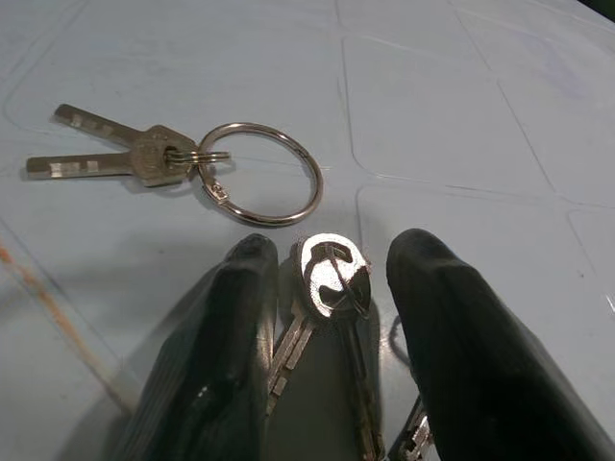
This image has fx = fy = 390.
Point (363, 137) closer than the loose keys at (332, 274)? no
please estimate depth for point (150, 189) About 11.6 cm from the camera.
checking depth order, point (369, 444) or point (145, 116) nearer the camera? Point (369, 444) is the nearer one.
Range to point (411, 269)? Point (411, 269) sits about 8.7 cm away.
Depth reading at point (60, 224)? It's about 10.2 cm away.
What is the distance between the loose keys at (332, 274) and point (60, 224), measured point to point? They're about 7.3 cm apart.
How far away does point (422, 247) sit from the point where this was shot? It's roughly 9.3 cm from the lens.
